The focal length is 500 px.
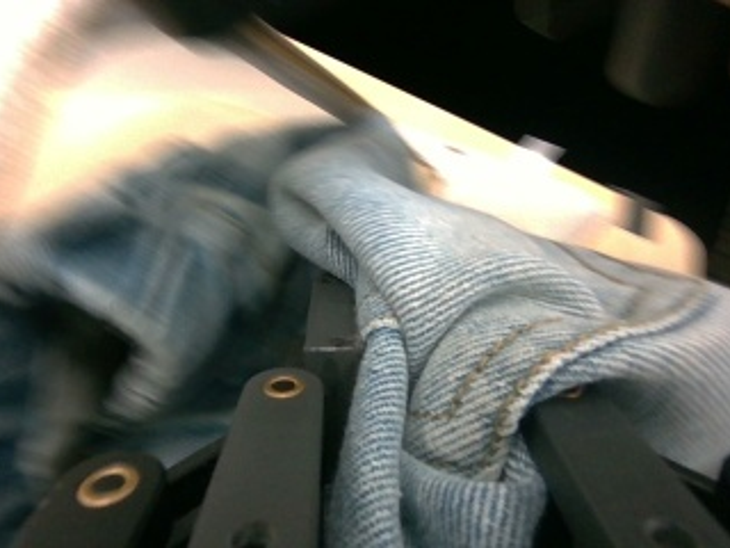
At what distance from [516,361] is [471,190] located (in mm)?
281

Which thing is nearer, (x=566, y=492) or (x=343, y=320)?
(x=566, y=492)

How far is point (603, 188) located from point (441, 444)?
360 millimetres

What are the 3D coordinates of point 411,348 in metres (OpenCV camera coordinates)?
(0.008, 0.012, 0.082)

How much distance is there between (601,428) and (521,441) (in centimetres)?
1.2

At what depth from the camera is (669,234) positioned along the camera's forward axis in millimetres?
364

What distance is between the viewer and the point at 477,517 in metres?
0.070

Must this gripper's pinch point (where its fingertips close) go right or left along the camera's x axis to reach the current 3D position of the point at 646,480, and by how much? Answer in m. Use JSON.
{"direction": "right", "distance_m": 0.026}

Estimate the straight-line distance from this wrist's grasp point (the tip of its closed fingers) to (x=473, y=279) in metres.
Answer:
0.033

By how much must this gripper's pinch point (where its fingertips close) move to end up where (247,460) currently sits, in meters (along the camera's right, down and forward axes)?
(-0.020, 0.015, -0.055)

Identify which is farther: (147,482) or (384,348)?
(384,348)

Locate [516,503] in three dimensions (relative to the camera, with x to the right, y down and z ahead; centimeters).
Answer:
(2.1, 3.2, 7.0)

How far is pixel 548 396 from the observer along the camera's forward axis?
0.073m

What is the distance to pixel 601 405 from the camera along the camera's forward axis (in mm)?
70

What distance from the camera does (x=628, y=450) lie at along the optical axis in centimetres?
6.1

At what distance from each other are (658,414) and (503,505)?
0.095 ft

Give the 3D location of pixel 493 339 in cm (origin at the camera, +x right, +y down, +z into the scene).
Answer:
(2.0, 1.0, 7.9)

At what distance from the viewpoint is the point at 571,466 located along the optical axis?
6.0 centimetres

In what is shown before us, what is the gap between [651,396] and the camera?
76 millimetres

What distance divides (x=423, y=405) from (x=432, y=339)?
0.035 ft

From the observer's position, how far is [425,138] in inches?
14.53

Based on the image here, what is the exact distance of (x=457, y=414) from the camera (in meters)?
0.076

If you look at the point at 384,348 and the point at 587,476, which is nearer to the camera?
the point at 587,476
